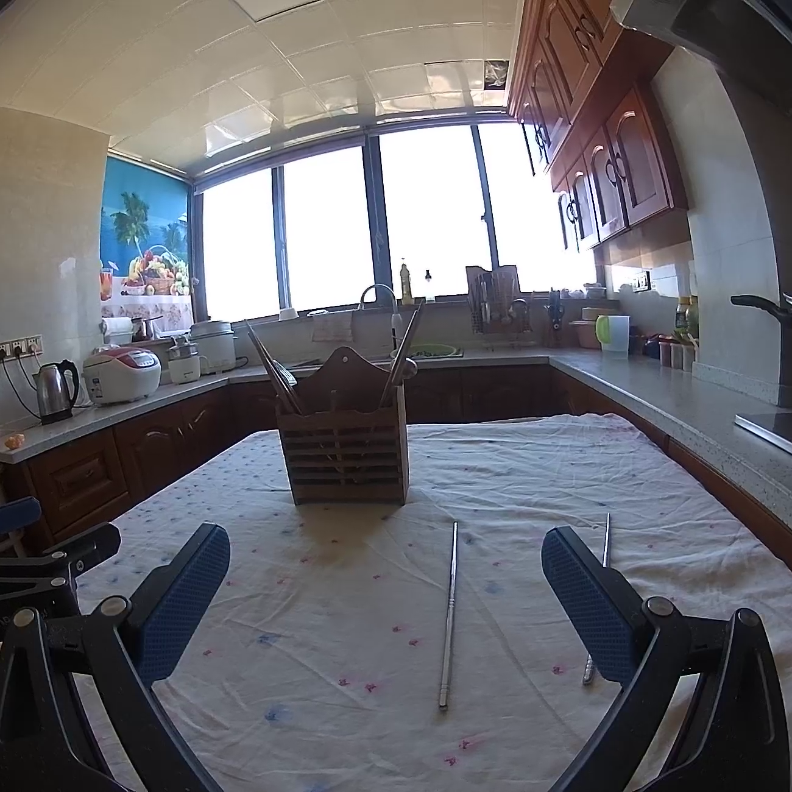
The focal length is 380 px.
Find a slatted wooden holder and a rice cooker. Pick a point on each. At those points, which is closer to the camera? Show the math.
Slatted wooden holder: pixel (346, 452), depth ≈ 43.0 cm
Rice cooker: pixel (123, 372), depth ≈ 114.9 cm
Compare the depths: 43.0 < 114.9
Closer to the camera: slatted wooden holder
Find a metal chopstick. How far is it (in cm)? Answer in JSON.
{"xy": [586, 677], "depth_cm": 16.1}
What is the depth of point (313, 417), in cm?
42.6
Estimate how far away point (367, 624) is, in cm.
24.5
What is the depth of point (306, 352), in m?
2.13
